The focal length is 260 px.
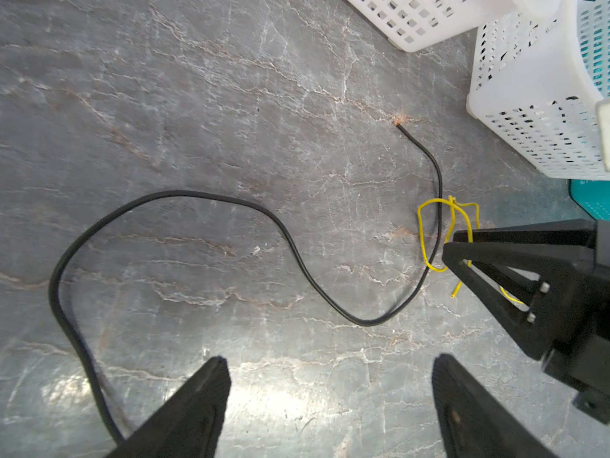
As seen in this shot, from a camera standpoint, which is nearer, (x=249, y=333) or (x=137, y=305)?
(x=137, y=305)

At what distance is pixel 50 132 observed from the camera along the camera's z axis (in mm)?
140

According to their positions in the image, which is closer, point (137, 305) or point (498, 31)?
point (137, 305)

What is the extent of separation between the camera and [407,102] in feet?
0.782

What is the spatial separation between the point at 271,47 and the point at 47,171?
0.150 m

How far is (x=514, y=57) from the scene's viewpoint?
213 millimetres

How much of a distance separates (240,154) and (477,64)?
0.904ft

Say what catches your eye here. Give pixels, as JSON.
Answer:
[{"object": "black cable", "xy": [177, 193]}, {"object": "short yellow cable", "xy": [424, 237]}]

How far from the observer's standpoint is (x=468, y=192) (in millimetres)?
267

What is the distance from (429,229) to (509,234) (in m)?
0.076

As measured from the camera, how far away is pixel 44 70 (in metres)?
0.140

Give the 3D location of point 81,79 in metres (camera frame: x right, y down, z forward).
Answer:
(-0.117, -0.074, 0.145)

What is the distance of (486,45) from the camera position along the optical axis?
0.258 m

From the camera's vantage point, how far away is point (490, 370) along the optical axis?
0.264m

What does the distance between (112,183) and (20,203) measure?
3.6cm

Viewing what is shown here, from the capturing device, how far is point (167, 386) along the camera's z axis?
0.152 metres

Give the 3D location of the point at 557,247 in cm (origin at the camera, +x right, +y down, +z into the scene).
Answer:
(13.9, 1.0, 13.0)

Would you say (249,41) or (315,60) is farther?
(315,60)
